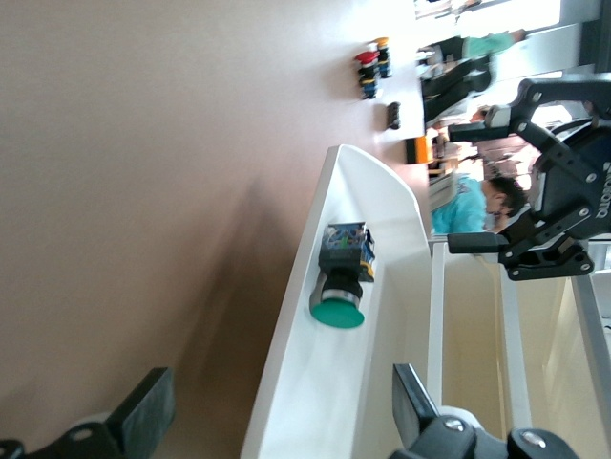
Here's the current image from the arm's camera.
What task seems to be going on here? The robot seems to be sorting small toy-like items into or out of bins.
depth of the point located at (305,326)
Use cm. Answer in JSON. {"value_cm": 26.7}
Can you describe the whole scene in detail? A white bin holding a small object with a green round end and a colourful printed part sits on a plain, smooth surface, with empty pale compartments beside it. Black robot gripper parts reach in from the edges, and a few small colourful figures stand further off on the surface. In the background, people in teal tops can be seen in a bright room, and the whole view is turned on its side.
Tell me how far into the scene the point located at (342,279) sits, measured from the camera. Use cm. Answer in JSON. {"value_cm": 26.9}
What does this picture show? It shows a sideways view of black robotic grippers around a white bin with a small toy-like item in it, with people in the background.
